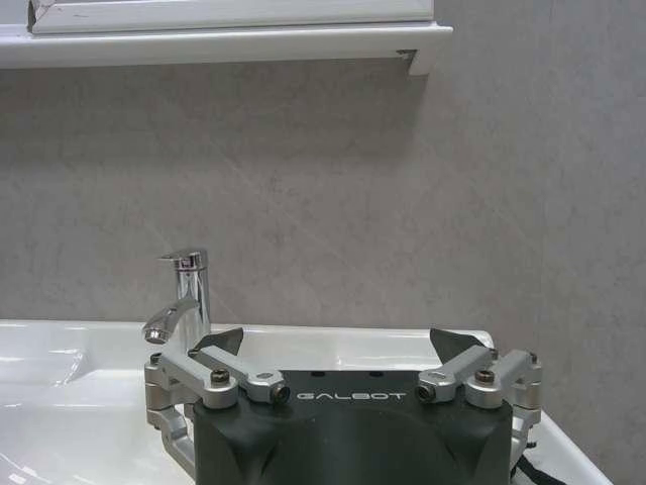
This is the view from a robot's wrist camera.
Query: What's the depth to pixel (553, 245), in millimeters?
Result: 549 mm.
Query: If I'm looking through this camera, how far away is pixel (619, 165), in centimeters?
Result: 53.3 cm.
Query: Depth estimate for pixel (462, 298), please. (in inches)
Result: 22.2 in.
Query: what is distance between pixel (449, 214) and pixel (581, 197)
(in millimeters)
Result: 183 mm.
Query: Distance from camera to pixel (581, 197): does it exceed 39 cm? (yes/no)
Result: Yes.
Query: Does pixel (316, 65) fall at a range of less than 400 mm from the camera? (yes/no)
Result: No.
